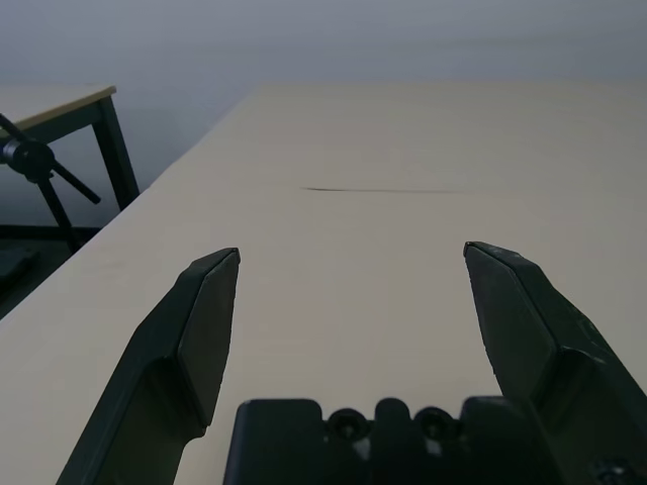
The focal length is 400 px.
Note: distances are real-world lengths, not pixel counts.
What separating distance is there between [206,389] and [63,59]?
5.165 feet

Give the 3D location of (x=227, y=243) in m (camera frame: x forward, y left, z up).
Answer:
(0.337, 0.082, 0.002)

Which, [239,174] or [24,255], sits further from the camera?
[24,255]

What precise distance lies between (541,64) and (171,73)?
1051mm

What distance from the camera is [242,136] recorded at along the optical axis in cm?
59.5

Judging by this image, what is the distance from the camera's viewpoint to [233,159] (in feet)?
1.68

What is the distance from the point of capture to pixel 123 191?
1.06 meters

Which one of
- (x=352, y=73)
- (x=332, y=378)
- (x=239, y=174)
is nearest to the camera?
(x=332, y=378)

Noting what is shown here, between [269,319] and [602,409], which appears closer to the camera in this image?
[602,409]

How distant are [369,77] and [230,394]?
102.7 cm

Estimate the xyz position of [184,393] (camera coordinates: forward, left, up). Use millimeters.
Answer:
(83, 29, -31)

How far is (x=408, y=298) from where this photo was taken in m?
0.27

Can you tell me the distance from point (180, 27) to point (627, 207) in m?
1.21

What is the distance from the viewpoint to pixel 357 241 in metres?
0.34

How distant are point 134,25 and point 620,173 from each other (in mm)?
1292

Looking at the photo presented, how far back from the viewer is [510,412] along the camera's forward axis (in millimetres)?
62

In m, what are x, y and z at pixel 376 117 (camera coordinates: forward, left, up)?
(0.662, -0.087, 0.214)

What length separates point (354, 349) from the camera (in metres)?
0.23

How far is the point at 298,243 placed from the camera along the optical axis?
33.6cm

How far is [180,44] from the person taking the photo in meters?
1.18

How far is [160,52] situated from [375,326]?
1.27 meters

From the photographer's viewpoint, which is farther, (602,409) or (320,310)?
(320,310)

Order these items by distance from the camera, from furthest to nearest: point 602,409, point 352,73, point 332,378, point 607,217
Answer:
point 352,73 > point 607,217 > point 332,378 > point 602,409
